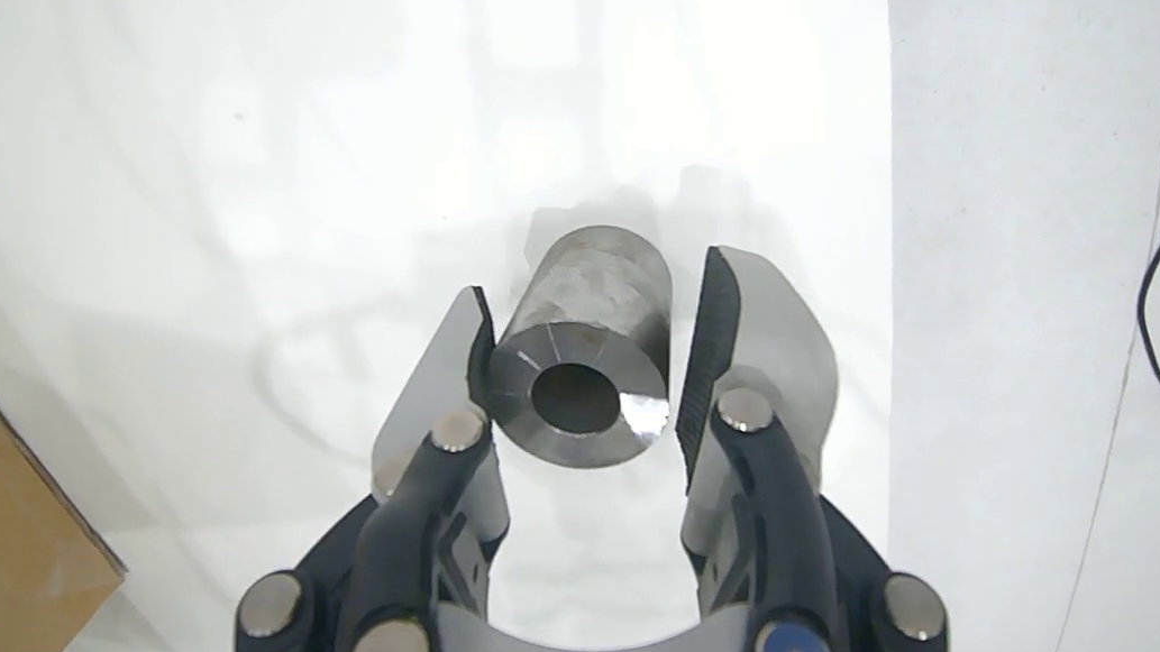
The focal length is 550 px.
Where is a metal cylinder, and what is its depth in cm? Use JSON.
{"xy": [581, 356], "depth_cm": 9.8}
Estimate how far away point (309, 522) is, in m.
0.221
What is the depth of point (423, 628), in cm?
6.1
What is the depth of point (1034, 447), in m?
0.899
